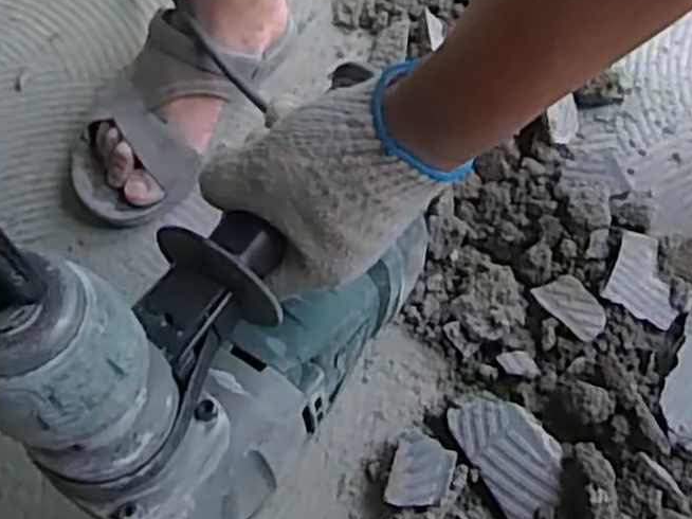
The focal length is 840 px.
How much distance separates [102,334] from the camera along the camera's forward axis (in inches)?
10.92

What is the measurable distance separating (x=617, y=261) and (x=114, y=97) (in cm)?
43.0

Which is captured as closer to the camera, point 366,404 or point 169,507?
point 169,507

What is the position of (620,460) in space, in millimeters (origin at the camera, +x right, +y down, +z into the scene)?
(190, 139, 572)

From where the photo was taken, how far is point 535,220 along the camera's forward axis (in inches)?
26.96

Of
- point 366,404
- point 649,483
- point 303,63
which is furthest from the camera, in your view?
point 303,63

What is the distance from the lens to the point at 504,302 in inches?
25.07

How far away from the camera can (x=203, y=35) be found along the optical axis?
2.220 feet

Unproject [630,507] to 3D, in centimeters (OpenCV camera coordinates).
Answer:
(19.2, 16.7, 55.6)

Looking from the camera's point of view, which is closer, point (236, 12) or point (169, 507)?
point (169, 507)

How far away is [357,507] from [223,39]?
0.383 meters

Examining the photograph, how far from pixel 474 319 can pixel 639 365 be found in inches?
5.02

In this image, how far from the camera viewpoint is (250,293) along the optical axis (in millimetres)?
368

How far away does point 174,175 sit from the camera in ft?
2.296

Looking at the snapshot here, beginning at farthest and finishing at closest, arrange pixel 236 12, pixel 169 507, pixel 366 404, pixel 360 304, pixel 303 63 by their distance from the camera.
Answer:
pixel 303 63, pixel 236 12, pixel 366 404, pixel 360 304, pixel 169 507

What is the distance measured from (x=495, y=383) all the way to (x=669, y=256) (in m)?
0.180

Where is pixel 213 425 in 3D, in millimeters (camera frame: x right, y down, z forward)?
(-59, 74, 379)

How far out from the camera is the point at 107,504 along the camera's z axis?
36.1cm

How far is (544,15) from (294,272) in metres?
0.161

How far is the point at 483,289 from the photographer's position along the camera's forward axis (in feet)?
2.126

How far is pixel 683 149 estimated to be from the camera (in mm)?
719

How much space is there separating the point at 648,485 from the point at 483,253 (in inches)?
8.74

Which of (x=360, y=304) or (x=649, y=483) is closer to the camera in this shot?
(x=360, y=304)
